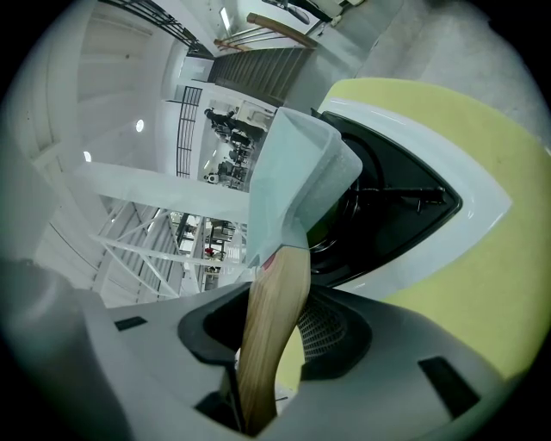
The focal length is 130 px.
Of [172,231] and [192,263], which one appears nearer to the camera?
[192,263]

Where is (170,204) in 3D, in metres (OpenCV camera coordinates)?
(-0.932, -0.132, 0.984)

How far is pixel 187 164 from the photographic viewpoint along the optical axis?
6083mm

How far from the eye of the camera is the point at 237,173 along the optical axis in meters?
4.81

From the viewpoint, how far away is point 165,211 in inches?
43.77

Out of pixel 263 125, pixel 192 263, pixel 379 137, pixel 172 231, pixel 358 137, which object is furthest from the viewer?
pixel 263 125

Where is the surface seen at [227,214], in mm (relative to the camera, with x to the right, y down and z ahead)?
(-444, -41, 1191)

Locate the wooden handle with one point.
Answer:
(271, 336)

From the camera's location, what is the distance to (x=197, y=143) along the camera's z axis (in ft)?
17.72

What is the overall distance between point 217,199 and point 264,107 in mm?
2211

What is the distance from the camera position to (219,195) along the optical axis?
114.9 cm

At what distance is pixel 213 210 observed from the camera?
112.7 cm

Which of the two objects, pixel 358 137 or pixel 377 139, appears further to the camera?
pixel 358 137

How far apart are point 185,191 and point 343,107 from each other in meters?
1.24

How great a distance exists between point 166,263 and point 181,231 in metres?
6.10

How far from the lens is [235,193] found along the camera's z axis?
1.25m

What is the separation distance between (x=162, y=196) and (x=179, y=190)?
16.8cm

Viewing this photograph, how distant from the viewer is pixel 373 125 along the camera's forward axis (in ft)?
0.32
